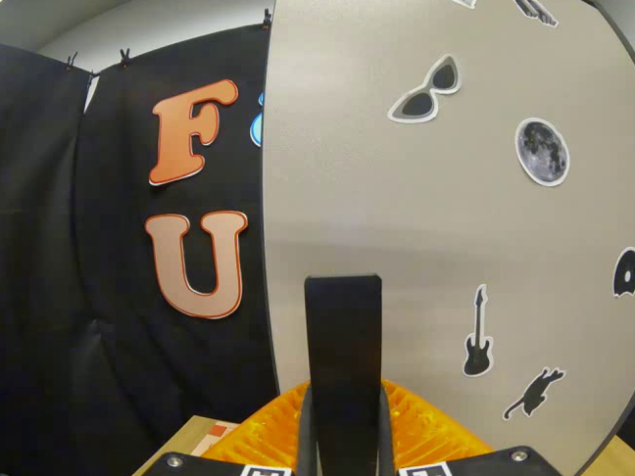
Is the cat at [535, 393] or is the black upright handle at [344, 376] the farther one from the camera? the cat
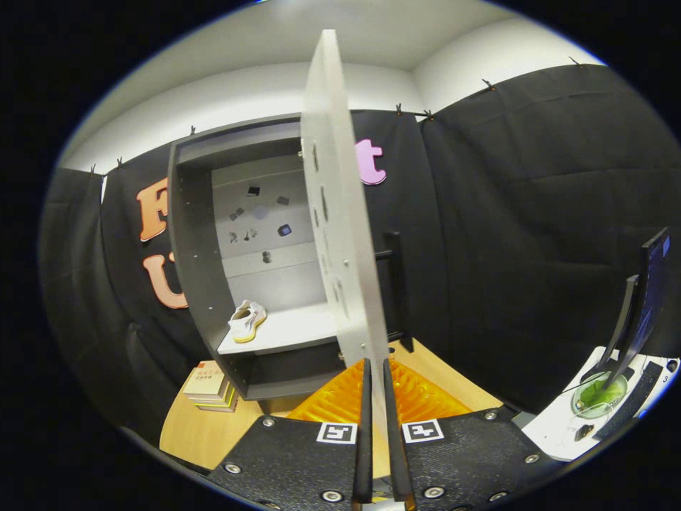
Is the cabinet shelf at [286, 330] or is pixel [264, 286] the farther one from the camera? pixel [264, 286]
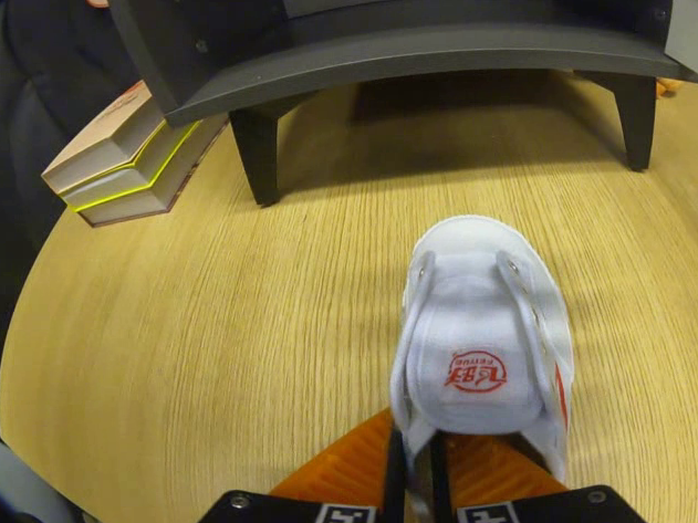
Is the table at [194, 338] or is the shoe cabinet at [404, 51] the farther one from the camera? the table
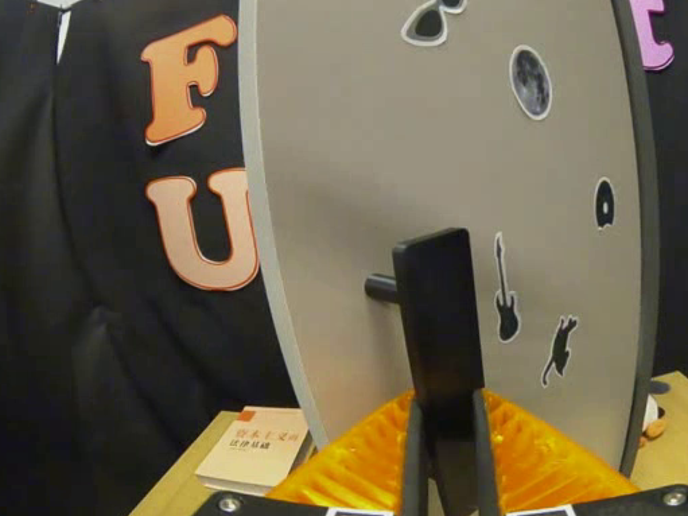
Is pixel [559, 453] or is the dark handle at [438, 330] the farther one from the camera? the dark handle at [438, 330]
